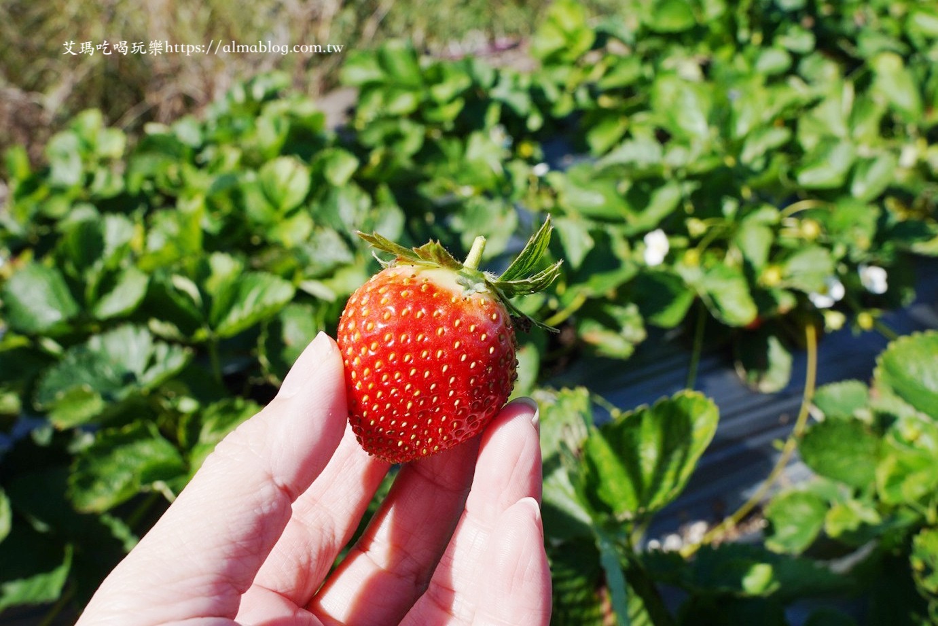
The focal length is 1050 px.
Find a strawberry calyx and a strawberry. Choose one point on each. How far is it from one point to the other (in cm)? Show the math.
Strawberry calyx: pixel (477, 278), depth ≈ 20.6 cm
Strawberry: pixel (433, 346), depth ≈ 20.0 cm
Difference across the image ≈ 1.6 cm
Depth difference = 20.6 − 20.0 = 0.6 cm
Distance = √(difference across the image² + depth difference²) = √(1.6² + 0.6²) = 1.7 cm
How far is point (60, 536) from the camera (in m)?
0.294
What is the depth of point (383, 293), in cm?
20.3
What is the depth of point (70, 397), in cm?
27.7
